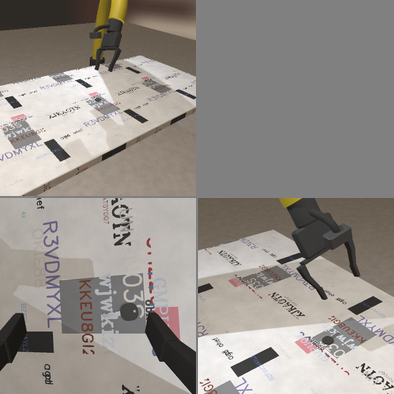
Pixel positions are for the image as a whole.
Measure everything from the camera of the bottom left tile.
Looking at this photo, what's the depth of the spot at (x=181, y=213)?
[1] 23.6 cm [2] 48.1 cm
[1] 23.6 cm
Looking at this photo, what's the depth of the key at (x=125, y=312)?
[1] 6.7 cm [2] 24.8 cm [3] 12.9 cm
[2] 24.8 cm
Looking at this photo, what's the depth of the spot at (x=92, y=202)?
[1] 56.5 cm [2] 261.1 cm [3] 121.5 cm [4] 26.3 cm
[4] 26.3 cm
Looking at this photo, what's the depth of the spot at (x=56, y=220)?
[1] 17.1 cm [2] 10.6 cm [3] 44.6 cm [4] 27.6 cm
[4] 27.6 cm
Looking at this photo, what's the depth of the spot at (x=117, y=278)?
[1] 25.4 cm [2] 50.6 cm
[1] 25.4 cm
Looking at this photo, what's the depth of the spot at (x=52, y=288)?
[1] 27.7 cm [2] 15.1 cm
[1] 27.7 cm
